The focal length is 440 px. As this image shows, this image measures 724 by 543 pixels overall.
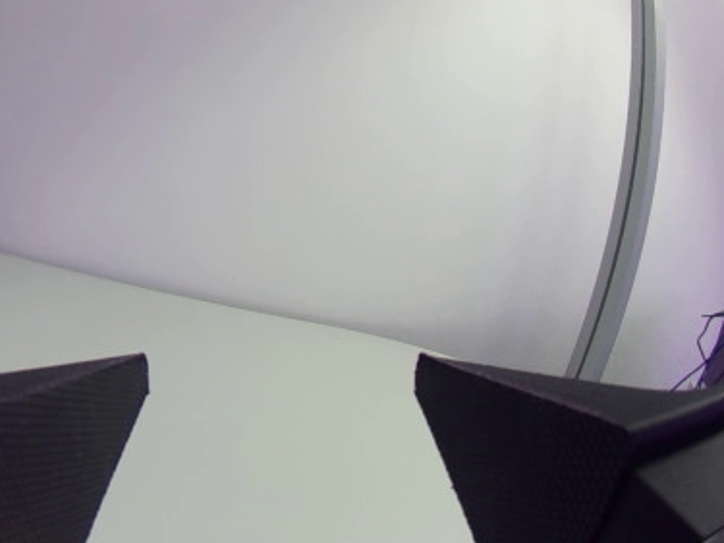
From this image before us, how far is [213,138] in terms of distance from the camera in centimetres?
70.6

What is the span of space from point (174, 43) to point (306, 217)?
0.399 m

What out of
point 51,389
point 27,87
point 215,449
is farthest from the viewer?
point 27,87

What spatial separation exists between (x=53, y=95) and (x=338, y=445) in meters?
0.772

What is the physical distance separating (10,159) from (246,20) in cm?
53.4

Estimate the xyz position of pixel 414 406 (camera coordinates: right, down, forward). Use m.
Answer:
(0.072, 0.177, 0.559)

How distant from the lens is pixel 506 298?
0.881m

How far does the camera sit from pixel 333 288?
80.8 centimetres

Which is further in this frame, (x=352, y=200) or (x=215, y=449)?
(x=352, y=200)

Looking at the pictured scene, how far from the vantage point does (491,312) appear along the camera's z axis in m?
0.881

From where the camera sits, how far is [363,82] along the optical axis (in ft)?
2.401

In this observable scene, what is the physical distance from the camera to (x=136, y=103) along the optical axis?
663 millimetres

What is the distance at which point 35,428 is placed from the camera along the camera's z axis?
54mm

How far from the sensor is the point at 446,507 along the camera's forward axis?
0.362 metres

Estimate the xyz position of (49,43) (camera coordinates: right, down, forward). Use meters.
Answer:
(-0.577, -0.437, 0.594)

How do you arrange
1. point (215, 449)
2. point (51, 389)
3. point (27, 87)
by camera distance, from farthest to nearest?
1. point (27, 87)
2. point (215, 449)
3. point (51, 389)

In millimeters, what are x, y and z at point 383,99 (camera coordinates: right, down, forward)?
(45, -305, 745)

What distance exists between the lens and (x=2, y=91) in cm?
59.4

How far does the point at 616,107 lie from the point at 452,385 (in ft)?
3.323

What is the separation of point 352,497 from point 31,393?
34.8 centimetres

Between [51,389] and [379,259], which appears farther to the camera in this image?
[379,259]

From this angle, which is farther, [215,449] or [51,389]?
[215,449]

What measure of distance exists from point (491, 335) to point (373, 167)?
1.391ft
